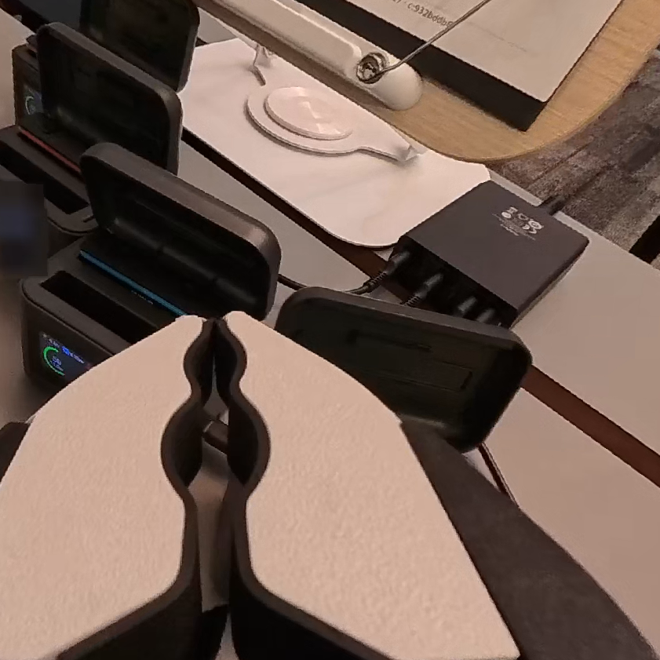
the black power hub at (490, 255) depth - 34.7 centimeters
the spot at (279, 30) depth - 27.1 centimeters
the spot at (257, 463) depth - 8.9 centimeters
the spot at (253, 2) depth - 27.3 centimeters
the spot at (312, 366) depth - 11.0 centimeters
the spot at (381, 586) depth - 7.2 centimeters
